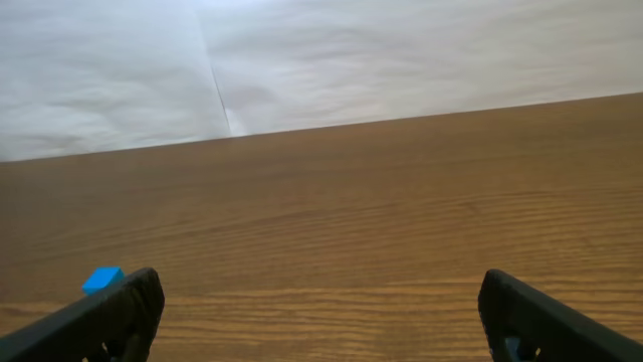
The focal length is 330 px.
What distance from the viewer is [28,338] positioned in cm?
6.3

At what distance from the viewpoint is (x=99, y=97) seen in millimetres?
630

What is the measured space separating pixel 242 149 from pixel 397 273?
394 millimetres

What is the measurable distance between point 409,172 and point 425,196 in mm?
62

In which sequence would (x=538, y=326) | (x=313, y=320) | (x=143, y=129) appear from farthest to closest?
(x=143, y=129) → (x=313, y=320) → (x=538, y=326)

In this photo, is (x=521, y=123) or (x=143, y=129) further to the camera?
(x=143, y=129)

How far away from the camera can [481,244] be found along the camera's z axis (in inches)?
13.15

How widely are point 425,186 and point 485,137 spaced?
17.3 cm

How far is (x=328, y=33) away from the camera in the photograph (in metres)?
0.548

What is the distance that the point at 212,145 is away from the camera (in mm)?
644

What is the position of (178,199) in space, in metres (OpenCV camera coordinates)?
(-0.213, 0.023, 0.493)

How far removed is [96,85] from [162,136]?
143 millimetres

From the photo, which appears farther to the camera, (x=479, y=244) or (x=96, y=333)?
(x=479, y=244)

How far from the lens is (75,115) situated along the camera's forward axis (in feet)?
2.148

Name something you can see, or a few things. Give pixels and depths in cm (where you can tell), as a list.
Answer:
- blue cube (102, 279)
- white wall (403, 50): 55.7 cm

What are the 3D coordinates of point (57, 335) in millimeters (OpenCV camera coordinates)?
(-53, 30, 65)

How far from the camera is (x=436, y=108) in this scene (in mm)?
610

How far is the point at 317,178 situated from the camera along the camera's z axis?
1.600 ft
